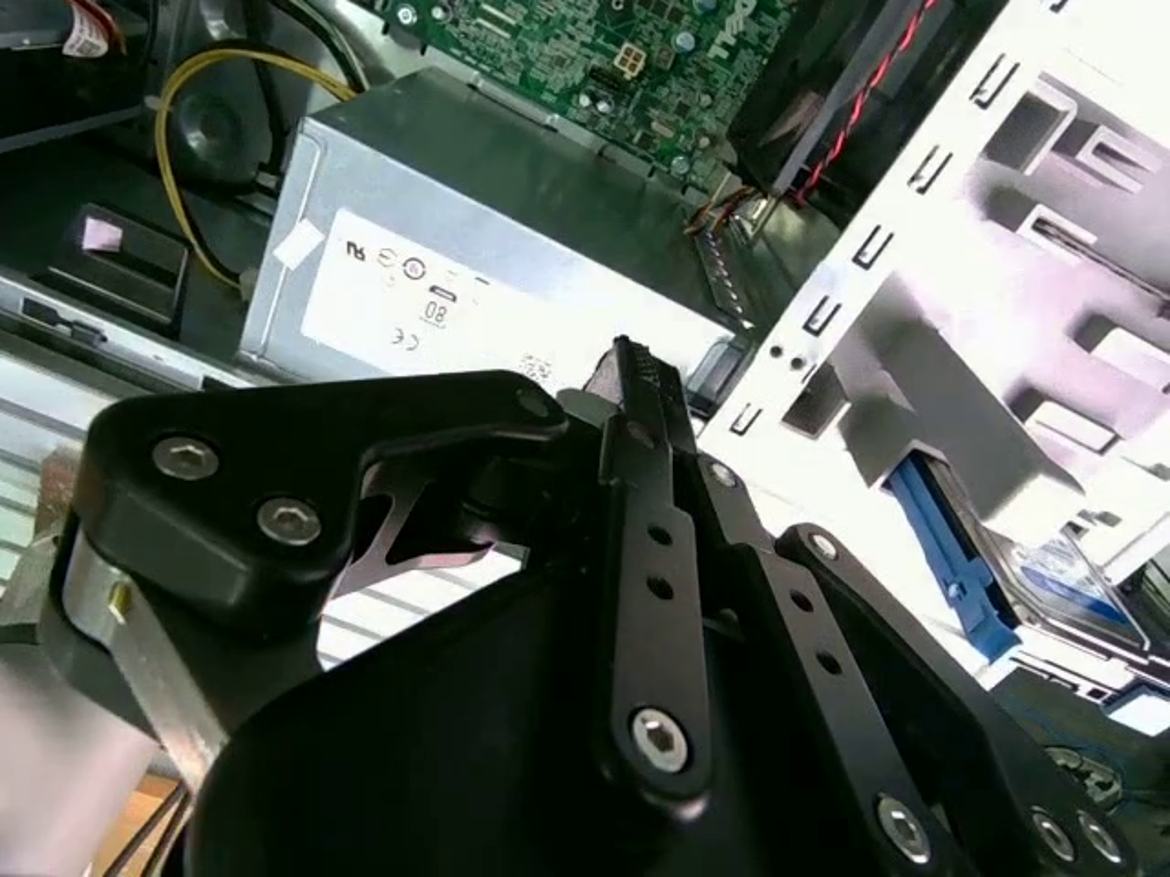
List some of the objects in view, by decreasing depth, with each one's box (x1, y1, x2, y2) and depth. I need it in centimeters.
green circuit board: [364, 0, 793, 192]; 30.6 cm
blue drive bracket: [887, 455, 1020, 663]; 30.3 cm
hard drive: [887, 455, 1170, 705]; 29.3 cm
yellow cable: [154, 48, 356, 289]; 27.7 cm

